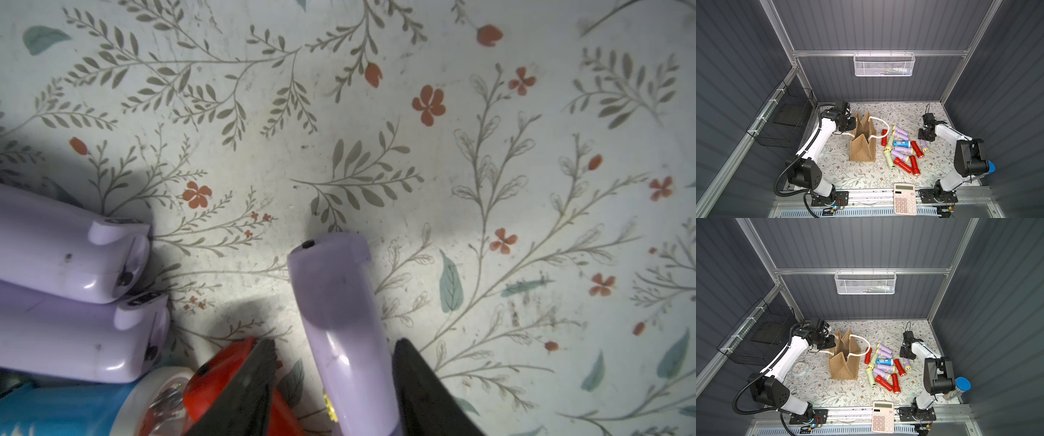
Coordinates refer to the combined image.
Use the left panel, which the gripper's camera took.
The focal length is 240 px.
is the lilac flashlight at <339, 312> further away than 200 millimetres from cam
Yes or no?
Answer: no
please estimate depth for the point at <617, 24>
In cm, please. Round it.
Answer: 12 centimetres
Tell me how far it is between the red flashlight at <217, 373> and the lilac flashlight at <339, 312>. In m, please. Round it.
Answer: 0.07 metres
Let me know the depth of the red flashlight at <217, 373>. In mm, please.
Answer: 119 millimetres
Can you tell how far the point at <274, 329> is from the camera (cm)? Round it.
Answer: 14 centimetres
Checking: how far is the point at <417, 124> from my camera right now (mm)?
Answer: 125 millimetres
